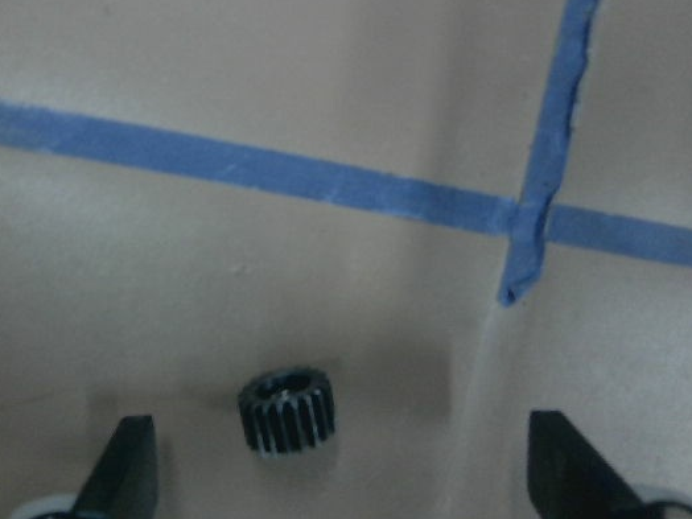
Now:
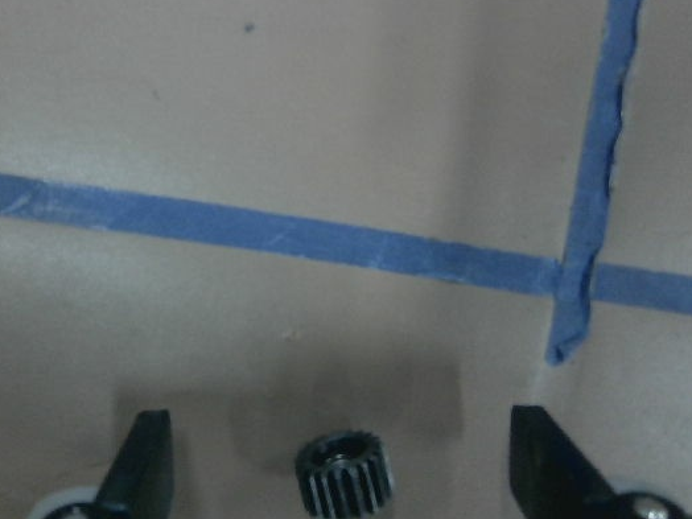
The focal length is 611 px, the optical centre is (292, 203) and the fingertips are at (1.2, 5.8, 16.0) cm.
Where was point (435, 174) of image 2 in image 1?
[394, 108]
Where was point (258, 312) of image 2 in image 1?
[207, 244]
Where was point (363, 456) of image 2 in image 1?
[307, 389]
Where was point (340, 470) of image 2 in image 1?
[282, 404]
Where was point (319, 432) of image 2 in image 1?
[266, 369]
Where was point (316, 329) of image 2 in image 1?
[266, 264]
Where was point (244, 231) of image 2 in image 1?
[196, 159]
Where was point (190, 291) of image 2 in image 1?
[138, 220]
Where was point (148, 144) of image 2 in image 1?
[97, 64]
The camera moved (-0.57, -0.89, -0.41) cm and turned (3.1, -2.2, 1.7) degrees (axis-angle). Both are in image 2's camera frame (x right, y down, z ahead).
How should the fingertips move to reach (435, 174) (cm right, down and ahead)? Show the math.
In image 1: (394, 108)
Lens distortion: small
Without the rotation = (394, 108) rotated by (-3.1, 2.2, -1.7) degrees = (415, 138)
Parallax in y = 138 - 174 = -36 px
Pixels from centre = 138 - 203 = -65 px
Depth = (focal length × move down - pixels from centre × move ahead) / parallax = (611 × (-0.89) - (-65) × (-0.41)) / (-36) = (-543.79 - 26.65) / (-36) = -570.44 / (-36) = 15.8 cm
Right of the camera = (x - centre x) × depth / focal length = (435 - 292) × 15.8 / 611 = 3.7 cm
Down from the camera = (y - centre y) × depth / focal length = (174 - 203) × 15.8 / 611 = -0.7 cm
From the fingertips = (right, down, depth) - fingertips = (3.7, -0.7, 15.8) - (1.2, 5.8, 16.0) = (2.5, -6.5, -0.2) cm
Would the fingertips close on that exact spot? no
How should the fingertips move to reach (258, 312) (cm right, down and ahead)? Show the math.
In image 1: (207, 244)
Lens distortion: small
Without the rotation = (207, 244) rotated by (-3.1, 2.2, -1.7) degrees = (232, 279)
Parallax in y = 279 - 312 = -33 px
Pixels from centre = 279 - 203 = 76 px
Depth = (focal length × move down - pixels from centre × move ahead) / parallax = (611 × (-0.89) - 76 × (-0.41)) / (-33) = (-543.79 - (-31.16)) / (-33) = -512.63 / (-33) = 15.5 cm
Right of the camera = (x - centre x) × depth / focal length = (258 - 292) × 15.5 / 611 = -0.9 cm
Down from the camera = (y - centre y) × depth / focal length = (312 - 203) × 15.5 / 611 = 2.8 cm
From the fingertips = (right, down, depth) - fingertips = (-0.9, 2.8, 15.5) - (1.2, 5.8, 16.0) = (-2.1, -3.0, -0.5) cm
Would the fingertips close on that exact spot? no
